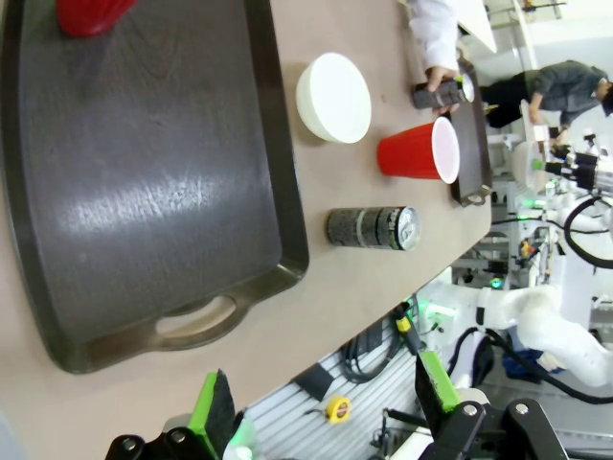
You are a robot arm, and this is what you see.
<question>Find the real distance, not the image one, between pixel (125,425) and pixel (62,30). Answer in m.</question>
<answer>0.364 meters</answer>
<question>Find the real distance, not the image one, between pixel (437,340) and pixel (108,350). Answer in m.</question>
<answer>0.931 meters</answer>
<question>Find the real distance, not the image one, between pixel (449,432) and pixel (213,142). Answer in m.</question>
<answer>0.315 meters</answer>
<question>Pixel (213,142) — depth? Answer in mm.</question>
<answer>326 millimeters</answer>
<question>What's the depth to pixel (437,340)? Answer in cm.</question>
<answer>95.9 centimeters</answer>
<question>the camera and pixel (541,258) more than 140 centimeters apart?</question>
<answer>yes</answer>
